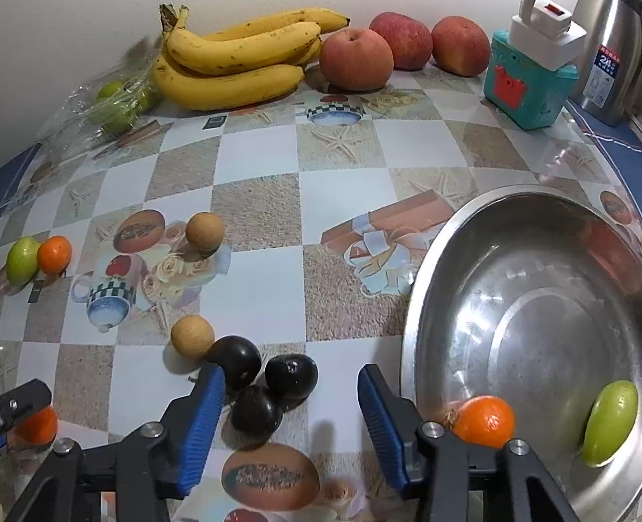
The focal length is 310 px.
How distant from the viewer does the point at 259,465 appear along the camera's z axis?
13.4 cm

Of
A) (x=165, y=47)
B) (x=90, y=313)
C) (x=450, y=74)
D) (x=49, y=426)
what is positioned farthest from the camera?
(x=450, y=74)

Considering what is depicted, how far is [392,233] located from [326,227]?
43mm

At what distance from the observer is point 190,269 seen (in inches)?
7.62

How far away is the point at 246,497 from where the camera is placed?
0.125 metres

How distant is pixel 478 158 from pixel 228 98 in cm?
23.5

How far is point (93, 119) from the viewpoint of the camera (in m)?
0.260

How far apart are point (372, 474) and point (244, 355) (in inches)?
3.64

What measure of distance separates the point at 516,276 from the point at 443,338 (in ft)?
0.240

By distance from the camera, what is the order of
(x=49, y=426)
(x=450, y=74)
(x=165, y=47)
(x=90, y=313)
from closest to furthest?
(x=49, y=426) < (x=90, y=313) < (x=165, y=47) < (x=450, y=74)

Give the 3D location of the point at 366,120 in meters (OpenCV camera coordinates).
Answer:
(0.042, -0.123, 0.249)

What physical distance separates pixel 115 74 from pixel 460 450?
52.9cm

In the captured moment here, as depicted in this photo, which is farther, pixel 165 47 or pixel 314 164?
pixel 165 47

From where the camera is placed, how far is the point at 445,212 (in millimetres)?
200

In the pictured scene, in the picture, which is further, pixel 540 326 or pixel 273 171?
pixel 273 171

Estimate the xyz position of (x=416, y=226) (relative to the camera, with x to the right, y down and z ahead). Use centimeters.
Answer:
(6.3, -2.3, 19.5)

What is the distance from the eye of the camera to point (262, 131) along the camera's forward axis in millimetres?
251

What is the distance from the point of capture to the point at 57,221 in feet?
0.774

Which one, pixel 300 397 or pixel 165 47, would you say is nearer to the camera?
pixel 300 397

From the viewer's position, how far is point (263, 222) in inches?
8.08

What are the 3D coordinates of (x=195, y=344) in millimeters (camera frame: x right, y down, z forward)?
(-67, 44, 150)

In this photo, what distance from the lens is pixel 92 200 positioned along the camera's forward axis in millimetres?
241

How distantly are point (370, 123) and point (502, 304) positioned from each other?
0.584 feet
